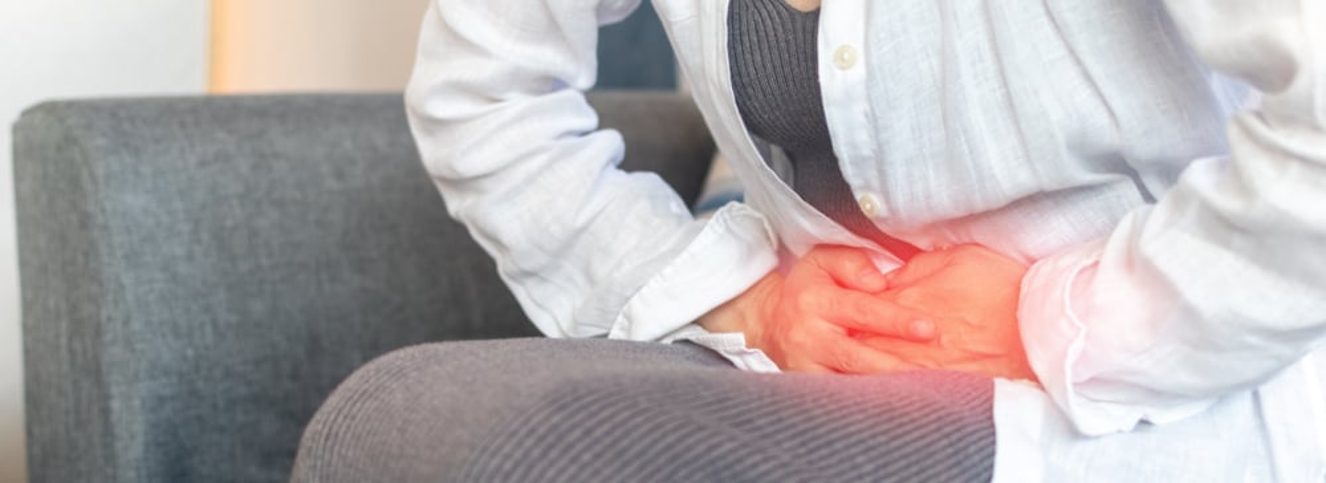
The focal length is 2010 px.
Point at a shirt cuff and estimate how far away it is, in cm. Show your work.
Pixel: (1073, 346)
Edge pixels: (1037, 263), (1122, 431)
Apparent size = sqrt((1122 - 1037)**2 + (431 - 263)**2) = 188 px
Physical size ~ 12.5 cm
Depth = focal length * physical size / apparent size = 2010 * 12.5 / 188 = 133.6 cm
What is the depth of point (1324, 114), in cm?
122.3
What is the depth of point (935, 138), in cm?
142.7
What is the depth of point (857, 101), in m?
1.429
